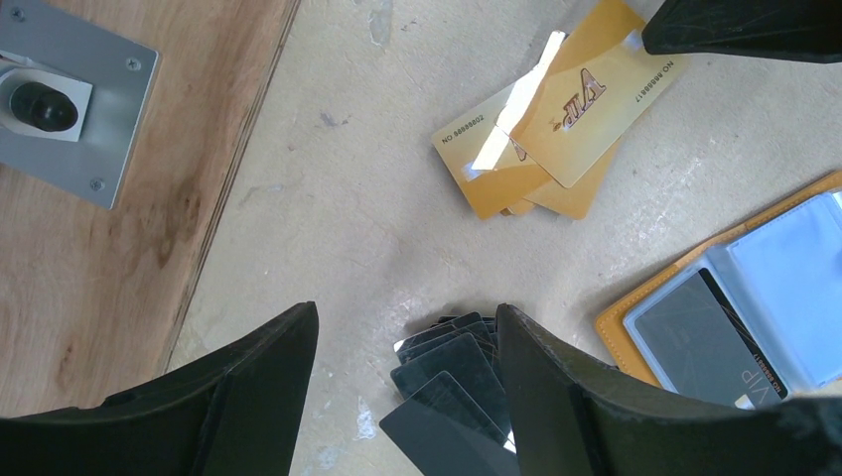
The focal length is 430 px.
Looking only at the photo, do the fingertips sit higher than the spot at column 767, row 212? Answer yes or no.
no
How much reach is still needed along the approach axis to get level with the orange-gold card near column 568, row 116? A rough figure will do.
11 centimeters
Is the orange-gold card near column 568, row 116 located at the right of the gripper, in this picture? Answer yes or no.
yes
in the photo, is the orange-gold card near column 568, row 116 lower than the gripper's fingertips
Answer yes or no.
no
